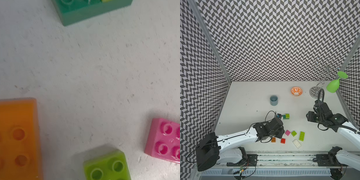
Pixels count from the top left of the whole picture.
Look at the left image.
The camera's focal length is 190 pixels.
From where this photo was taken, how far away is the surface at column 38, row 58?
0.178 m
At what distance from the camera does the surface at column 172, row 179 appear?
0.169 m
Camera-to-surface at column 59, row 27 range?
0.182 m
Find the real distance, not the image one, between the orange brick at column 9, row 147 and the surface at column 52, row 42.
0.083 m
